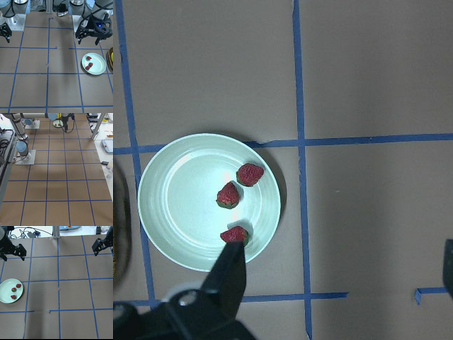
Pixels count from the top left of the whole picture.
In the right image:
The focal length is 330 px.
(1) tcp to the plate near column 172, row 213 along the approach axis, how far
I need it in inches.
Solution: Around 11.8 inches
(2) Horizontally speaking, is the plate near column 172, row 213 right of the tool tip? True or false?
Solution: False
